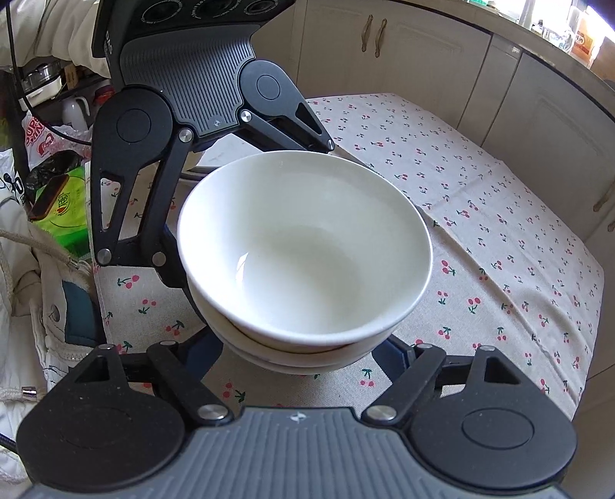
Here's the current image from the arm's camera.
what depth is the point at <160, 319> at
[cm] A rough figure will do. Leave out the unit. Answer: 17
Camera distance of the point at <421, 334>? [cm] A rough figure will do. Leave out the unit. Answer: 18
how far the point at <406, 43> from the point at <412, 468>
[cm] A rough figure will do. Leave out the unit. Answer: 91
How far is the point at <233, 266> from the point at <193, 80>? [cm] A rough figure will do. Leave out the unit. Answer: 10
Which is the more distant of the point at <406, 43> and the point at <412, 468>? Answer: point at <406, 43>
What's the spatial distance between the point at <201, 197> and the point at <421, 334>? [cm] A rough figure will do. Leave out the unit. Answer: 16
